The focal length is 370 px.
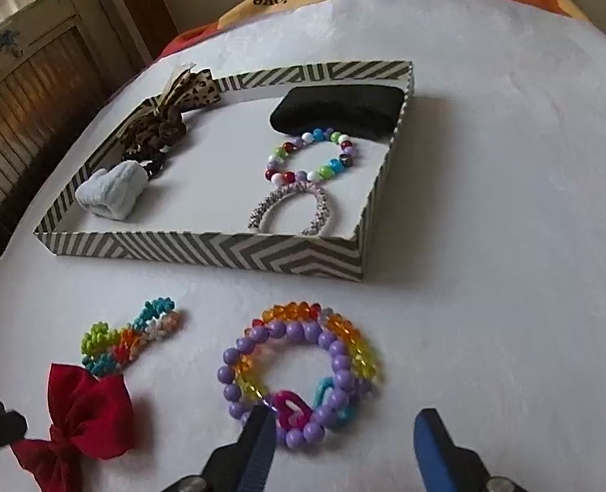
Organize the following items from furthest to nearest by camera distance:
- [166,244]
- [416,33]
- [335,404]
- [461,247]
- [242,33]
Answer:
[242,33] > [416,33] > [166,244] > [461,247] > [335,404]

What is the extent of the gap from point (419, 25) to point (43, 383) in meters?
0.504

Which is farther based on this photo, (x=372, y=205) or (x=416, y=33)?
(x=416, y=33)

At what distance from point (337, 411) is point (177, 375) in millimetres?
100

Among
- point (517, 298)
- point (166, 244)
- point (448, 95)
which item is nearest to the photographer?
point (517, 298)

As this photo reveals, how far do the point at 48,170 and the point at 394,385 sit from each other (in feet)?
2.310

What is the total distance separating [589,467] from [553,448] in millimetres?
22

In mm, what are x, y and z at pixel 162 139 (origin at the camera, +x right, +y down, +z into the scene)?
(-143, -114, 346)

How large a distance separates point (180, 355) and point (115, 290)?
96 mm

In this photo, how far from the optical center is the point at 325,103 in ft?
0.953

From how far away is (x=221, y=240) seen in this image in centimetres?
20.3

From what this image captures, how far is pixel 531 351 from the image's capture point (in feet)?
0.484

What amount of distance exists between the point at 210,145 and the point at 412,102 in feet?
0.639

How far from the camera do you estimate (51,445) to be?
160 millimetres

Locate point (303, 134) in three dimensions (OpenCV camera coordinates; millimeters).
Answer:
(-1, -94, 297)

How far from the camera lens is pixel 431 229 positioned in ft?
0.692

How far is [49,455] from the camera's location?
158mm

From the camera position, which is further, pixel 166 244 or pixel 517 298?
pixel 166 244

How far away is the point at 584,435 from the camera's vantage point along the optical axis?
0.371ft

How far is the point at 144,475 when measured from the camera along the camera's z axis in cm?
15.7

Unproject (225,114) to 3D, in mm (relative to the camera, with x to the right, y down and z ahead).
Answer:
(-87, -148, 383)

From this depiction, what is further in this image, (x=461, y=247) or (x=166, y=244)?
(x=166, y=244)

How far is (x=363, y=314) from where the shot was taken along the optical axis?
185 mm
